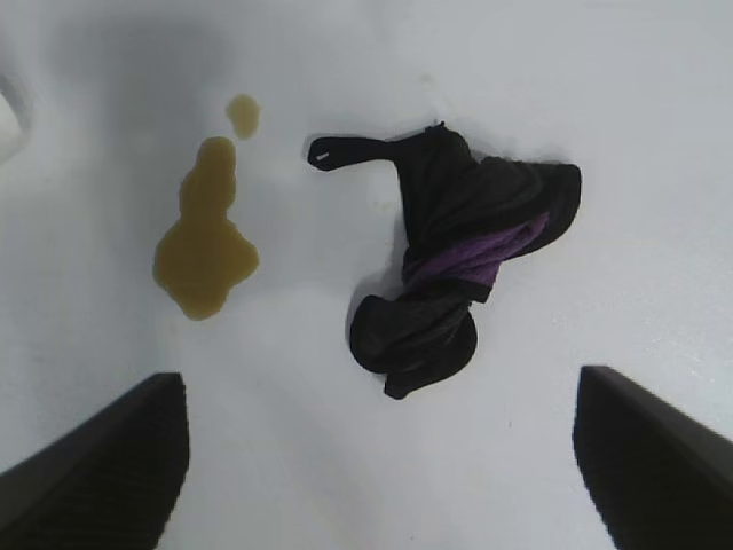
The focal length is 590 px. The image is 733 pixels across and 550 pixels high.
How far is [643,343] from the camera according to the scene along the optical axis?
270 millimetres

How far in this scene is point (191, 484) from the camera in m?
0.298

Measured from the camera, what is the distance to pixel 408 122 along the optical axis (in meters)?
0.281

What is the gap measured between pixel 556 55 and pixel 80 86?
0.237 m

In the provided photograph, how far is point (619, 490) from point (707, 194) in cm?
20.8

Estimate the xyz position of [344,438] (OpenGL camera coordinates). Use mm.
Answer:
(-13, -86, -288)

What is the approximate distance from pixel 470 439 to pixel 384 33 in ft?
0.652

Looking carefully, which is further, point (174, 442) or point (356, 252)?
point (356, 252)

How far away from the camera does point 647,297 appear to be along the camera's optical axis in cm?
27.0

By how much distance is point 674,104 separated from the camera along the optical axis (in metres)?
0.268

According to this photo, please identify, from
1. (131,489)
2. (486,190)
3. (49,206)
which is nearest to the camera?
(131,489)

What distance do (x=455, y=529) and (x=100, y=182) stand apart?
24.6 cm

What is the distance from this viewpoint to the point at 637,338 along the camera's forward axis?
27.0 cm

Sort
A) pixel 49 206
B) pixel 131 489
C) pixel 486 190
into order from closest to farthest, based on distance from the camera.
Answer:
1. pixel 131 489
2. pixel 486 190
3. pixel 49 206

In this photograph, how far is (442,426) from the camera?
28.2 centimetres

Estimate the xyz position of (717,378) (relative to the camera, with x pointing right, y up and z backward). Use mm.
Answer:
(156, -52, -267)

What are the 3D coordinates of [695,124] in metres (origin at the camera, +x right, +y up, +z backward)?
(0.147, 0.062, -0.267)

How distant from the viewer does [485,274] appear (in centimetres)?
24.6

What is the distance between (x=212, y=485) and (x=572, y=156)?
9.33 inches

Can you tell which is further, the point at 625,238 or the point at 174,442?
the point at 625,238

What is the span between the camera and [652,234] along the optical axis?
0.883 ft

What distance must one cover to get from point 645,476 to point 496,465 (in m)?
0.195
